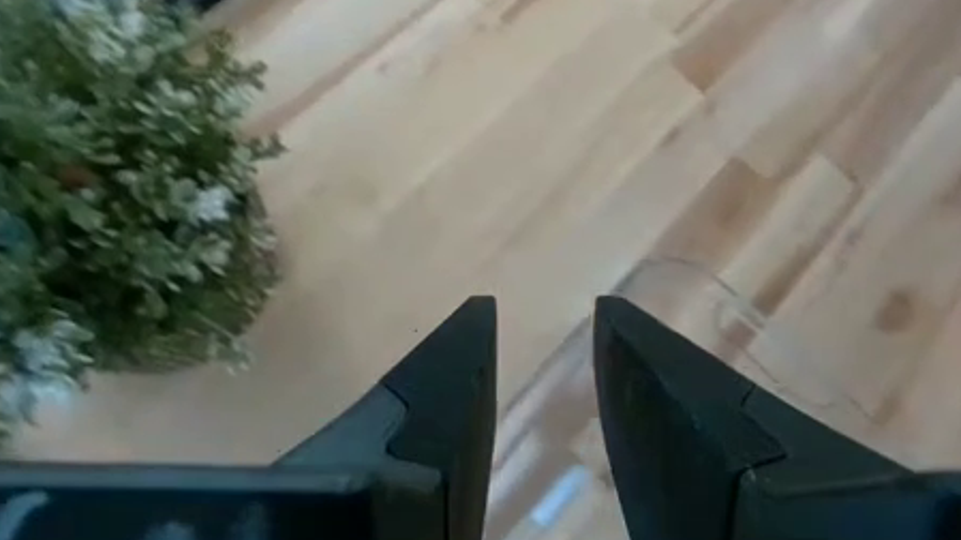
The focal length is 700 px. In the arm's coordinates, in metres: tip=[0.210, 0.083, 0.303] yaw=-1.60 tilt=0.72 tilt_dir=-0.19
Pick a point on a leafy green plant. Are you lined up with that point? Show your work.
Leafy green plant: pixel (41, 243)
Where the gripper would land if lowered vertically: (432, 430)
Offset right in the picture ≈ -0.137 m
Offset up in the picture ≈ 0.046 m
Picture right, in the arm's axes = (cos(yaw), sin(yaw)) = (cos(-1.60), sin(-1.60)) = (-0.029, -1.000)
Picture up, in the arm's axes = (-sin(yaw), cos(yaw)) = (1.000, -0.029)
Move = offset right * picture right + offset up * picture up = -0.137 * (-0.029, -1.000) + 0.046 * (1.000, -0.029) = (0.050, 0.136) m
Target = tip + move = (0.210, 0.083) + (0.050, 0.136) = (0.260, 0.219) m
Distance to move = sqrt(0.050^2 + 0.136^2) = 0.145 m
Lined up (within 0.02 m)? 0.145 >= 0.02, so no
